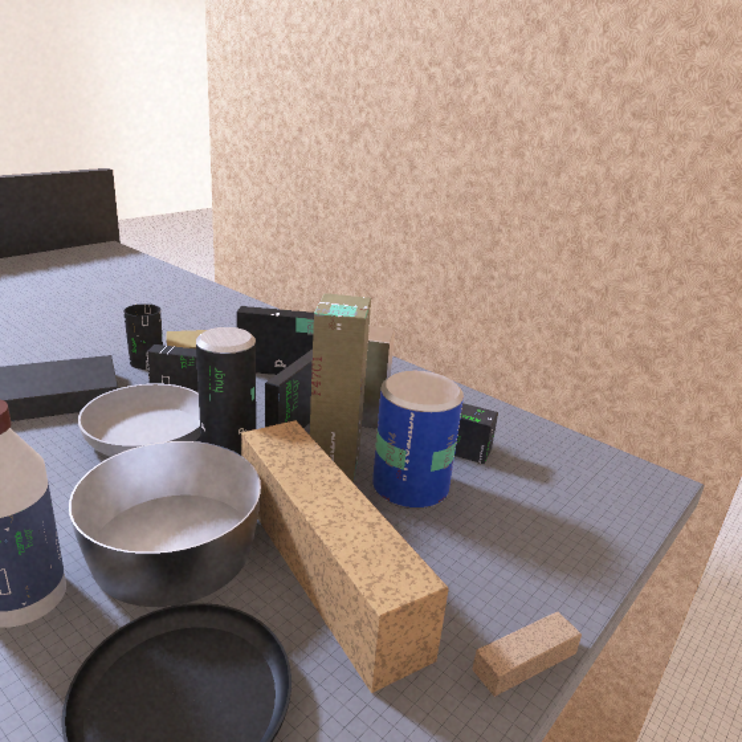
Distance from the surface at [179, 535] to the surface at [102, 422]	0.214 m
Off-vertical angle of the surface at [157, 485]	10°
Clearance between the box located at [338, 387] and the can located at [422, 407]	0.018 m
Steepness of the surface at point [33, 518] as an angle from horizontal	90°
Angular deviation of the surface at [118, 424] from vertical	90°
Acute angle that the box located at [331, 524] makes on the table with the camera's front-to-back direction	33°
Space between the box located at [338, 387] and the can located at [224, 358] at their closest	0.055 m
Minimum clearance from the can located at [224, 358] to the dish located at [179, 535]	0.035 m
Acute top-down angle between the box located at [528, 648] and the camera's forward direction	58°
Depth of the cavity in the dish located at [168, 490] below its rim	0.052 m
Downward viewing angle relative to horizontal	26°
